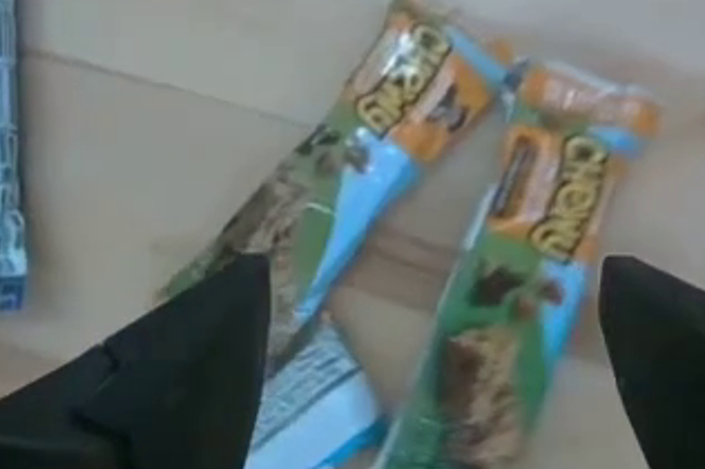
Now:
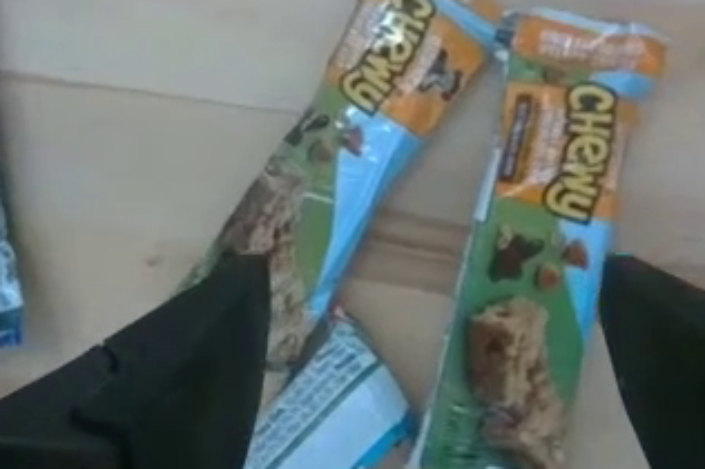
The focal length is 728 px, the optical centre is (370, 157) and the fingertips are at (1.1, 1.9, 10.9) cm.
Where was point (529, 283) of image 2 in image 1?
[506, 313]
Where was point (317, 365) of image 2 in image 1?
[299, 364]
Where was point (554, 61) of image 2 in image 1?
[556, 110]
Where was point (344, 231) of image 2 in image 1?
[340, 242]
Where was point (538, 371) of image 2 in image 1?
[505, 395]
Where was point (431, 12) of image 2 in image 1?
[448, 49]
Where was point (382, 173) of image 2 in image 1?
[383, 192]
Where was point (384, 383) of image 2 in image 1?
[360, 388]
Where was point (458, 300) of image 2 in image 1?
[438, 320]
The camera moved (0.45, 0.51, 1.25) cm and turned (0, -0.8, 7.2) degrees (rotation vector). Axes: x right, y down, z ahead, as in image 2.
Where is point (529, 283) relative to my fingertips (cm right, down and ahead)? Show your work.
Same point in image 1: (506, 313)
Lens distortion: small
Without the rotation = (506, 313) rotated by (0, 0.8, -7.2) degrees = (535, 294)
Parallax in y = 294 - 283 = 11 px
Pixels from centre = 294 - 157 = 137 px
Depth = (focal length × move down - pixels from centre × move ahead) / parallax = (728 × 0.51 - 137 × 1.25) / 11 = (371.28 - 171.25) / 11 = 200.03 / 11 = 18.2 cm
Right of the camera = (x - centre x) × depth / focal length = (529 - 370) × 18.2 / 728 = 4.0 cm
Down from the camera = (y - centre y) × depth / focal length = (283 - 157) × 18.2 / 728 = 3.1 cm
From the fingertips = (right, down, depth) - fingertips = (4.0, 3.1, 18.2) - (1.1, 1.9, 10.9) = (2.9, 1.2, 7.3) cm
If I closed now, would that point be between the fingertips? no
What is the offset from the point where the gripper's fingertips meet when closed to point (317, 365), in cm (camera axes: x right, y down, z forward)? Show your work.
Same point in image 1: (299, 364)
Lens distortion: small
Without the rotation = (299, 364) rotated by (0, 0.8, -7.2) degrees = (336, 370)
Parallax in x = 336 - 317 = 19 px
Pixels from centre = 336 - 370 = -34 px
Depth = (focal length × move right - pixels from centre × move ahead) / parallax = (728 × 0.45 - (-34) × 1.25) / 19 = (327.6 - (-42.5)) / 19 = 370.1 / 19 = 19.5 cm
Right of the camera = (x - centre x) × depth / focal length = (317 - 370) × 19.5 / 728 = -1.4 cm
Down from the camera = (y - centre y) × depth / focal length = (365 - 157) × 19.5 / 728 = 5.6 cm
From the fingertips = (right, down, depth) - fingertips = (-1.4, 5.6, 19.5) - (1.1, 1.9, 10.9) = (-2.5, 3.7, 8.6) cm
If I closed now, would that point be between the fingertips? no
